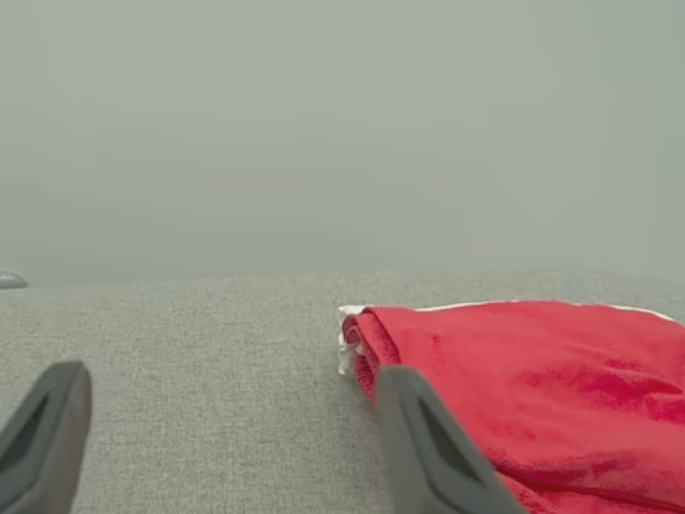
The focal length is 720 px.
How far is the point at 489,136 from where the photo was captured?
736mm

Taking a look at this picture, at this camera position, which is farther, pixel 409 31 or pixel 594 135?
pixel 594 135

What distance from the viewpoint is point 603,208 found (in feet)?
2.616

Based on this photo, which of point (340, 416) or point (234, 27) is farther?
point (234, 27)

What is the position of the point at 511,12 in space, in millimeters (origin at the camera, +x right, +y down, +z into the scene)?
(143, -213, 689)

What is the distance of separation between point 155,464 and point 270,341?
0.339ft

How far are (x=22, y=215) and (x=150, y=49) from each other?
0.665ft

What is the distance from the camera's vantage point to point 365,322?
27.5 centimetres

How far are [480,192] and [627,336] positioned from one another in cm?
45.2

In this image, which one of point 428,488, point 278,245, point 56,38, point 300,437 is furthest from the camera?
point 278,245

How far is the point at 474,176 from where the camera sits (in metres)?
0.751

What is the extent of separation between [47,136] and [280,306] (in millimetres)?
372

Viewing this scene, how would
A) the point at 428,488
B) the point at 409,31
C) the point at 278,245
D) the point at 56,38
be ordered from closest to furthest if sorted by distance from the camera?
the point at 428,488
the point at 56,38
the point at 409,31
the point at 278,245

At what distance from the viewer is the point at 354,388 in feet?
1.043

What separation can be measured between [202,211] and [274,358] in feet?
1.296

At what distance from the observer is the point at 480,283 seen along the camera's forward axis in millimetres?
439

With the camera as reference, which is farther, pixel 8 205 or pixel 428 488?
pixel 8 205

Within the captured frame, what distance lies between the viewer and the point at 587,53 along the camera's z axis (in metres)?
0.721

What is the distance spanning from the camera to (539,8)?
2.272 ft

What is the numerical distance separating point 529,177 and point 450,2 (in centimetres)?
19.2

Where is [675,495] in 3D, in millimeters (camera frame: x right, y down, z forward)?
(91, 67, 214)

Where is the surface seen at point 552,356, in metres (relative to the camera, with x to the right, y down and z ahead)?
(0.072, 0.035, 0.267)

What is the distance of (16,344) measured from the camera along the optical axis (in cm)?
33.2
